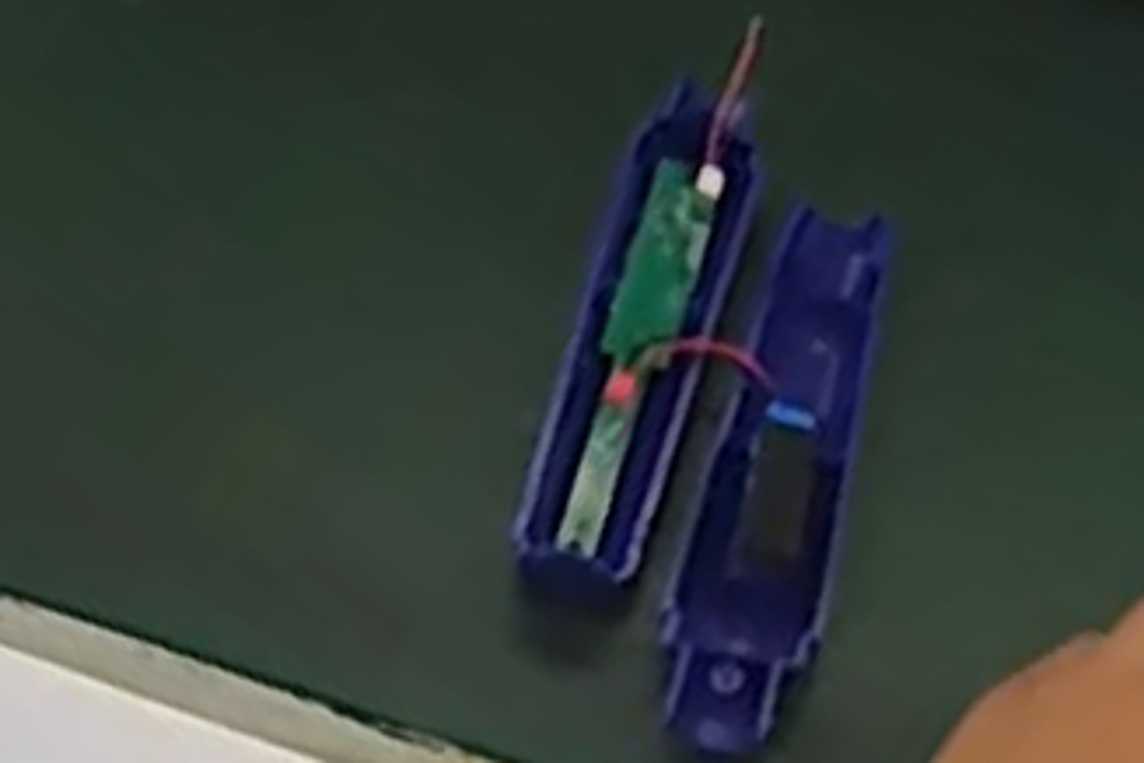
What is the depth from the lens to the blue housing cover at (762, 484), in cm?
61.7
